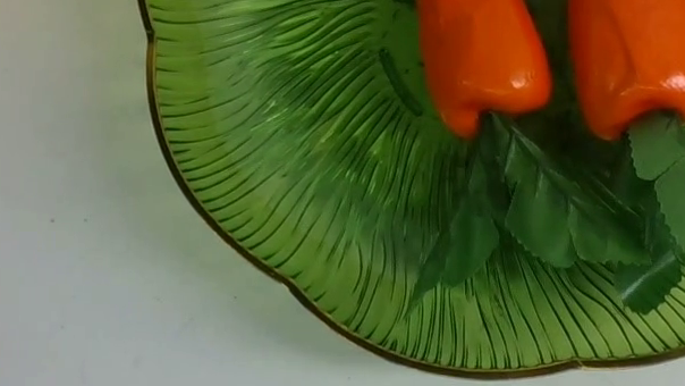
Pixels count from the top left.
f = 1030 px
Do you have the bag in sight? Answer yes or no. no
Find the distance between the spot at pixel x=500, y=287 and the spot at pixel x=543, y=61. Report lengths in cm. 7.4 cm
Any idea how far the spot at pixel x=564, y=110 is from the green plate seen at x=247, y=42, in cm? 11.1 cm
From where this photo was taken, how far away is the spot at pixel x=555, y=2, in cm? 35.4 cm
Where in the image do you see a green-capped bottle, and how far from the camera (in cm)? not in this picture
